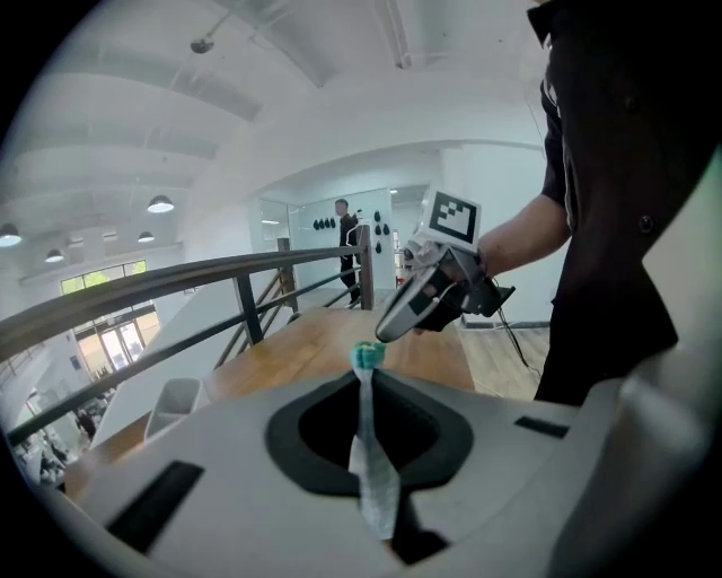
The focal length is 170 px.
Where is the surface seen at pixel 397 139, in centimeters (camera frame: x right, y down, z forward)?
(40.8, -167.1, 155.3)

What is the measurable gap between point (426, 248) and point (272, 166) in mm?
3094

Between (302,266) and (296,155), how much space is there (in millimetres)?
2852

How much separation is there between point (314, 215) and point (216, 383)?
15.010 feet

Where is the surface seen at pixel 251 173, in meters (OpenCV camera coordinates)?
(-1.953, -1.990, 2.345)

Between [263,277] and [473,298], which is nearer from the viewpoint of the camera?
[473,298]

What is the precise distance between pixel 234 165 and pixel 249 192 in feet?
2.966

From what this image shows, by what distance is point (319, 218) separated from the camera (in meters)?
4.214

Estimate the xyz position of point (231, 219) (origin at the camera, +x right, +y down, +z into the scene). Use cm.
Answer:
(-266.2, -136.2, 284.2)

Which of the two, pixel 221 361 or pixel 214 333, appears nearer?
pixel 214 333

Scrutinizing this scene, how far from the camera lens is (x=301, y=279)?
4.509 m

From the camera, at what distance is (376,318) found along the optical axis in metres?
0.628

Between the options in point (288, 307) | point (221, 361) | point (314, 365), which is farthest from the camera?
point (288, 307)

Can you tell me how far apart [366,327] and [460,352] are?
0.993 ft

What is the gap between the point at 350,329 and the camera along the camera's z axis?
1.856ft

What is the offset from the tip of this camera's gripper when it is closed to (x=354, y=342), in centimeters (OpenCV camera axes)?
(-2.9, 11.2, 37.0)

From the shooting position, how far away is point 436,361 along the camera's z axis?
0.360m

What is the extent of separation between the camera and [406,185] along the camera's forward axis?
3.183 metres

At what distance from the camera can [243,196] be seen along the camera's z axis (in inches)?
99.95

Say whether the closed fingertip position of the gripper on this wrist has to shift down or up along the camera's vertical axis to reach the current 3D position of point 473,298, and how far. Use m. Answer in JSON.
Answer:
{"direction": "up", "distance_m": 0.038}

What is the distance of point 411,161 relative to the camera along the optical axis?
9.651 ft

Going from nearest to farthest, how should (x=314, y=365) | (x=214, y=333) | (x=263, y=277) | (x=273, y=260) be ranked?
(x=314, y=365) → (x=214, y=333) → (x=273, y=260) → (x=263, y=277)

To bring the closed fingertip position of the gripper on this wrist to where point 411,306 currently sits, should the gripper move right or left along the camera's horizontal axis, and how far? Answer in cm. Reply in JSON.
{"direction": "right", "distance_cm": 4.5}

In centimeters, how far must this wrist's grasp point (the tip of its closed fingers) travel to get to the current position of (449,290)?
14.9

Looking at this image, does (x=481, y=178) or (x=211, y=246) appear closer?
(x=481, y=178)

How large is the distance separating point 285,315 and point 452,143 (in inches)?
130.35

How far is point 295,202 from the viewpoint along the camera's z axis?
407.3cm
